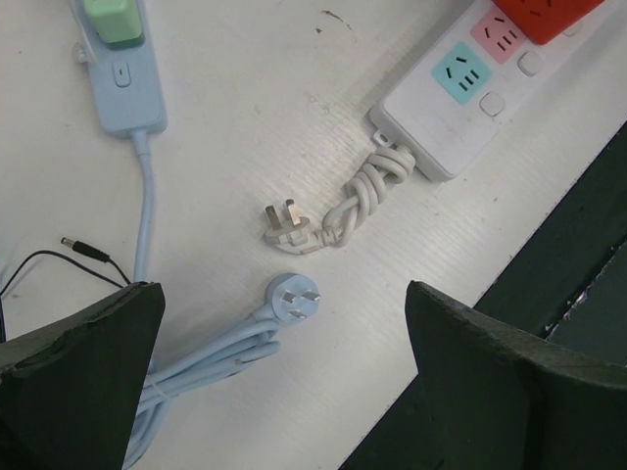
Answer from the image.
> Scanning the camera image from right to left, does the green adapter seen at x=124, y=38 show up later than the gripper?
Yes.
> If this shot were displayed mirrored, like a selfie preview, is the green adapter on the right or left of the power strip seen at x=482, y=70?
Right.
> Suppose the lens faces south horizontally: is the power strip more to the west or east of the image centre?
West.
